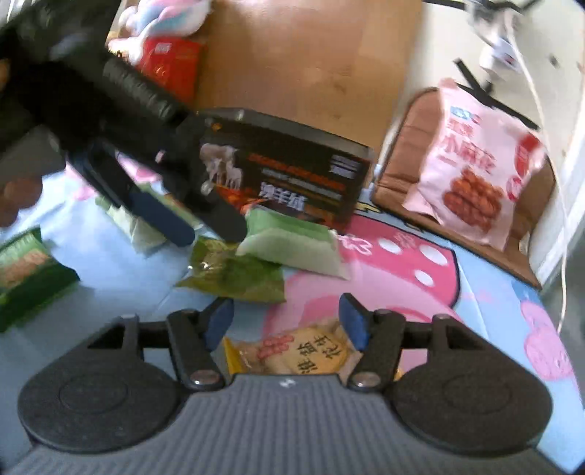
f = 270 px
Q1. Tell me how far into the scene the yellow-green packet at (234, 272) sits, measured from the camera.
A. 13.1 in B. 24.0 in C. 44.2 in D. 7.1 in
A1. D

Q2. The black box at (292, 171) from the plush toy at (164, 14), distance?
A. 16.5 in B. 10.8 in C. 7.0 in D. 25.2 in
A2. A

Q3. What's the z-distance of pixel (395, 206) from the camera?
A. 15.8 in B. 7.7 in
A3. A

Q4. How far from the camera would you say the plush toy at (164, 14) is?
A. 6.8 in B. 1.7 in C. 3.4 in D. 13.5 in
A4. D

Q5. I'd like to know the distance between pixel (185, 69) and pixel (395, 206).
A. 9.7 in B. 19.1 in
A5. B

Q6. the camera and the black box at (292, 171) less than 24 in apart?
A. Yes B. No
A6. A

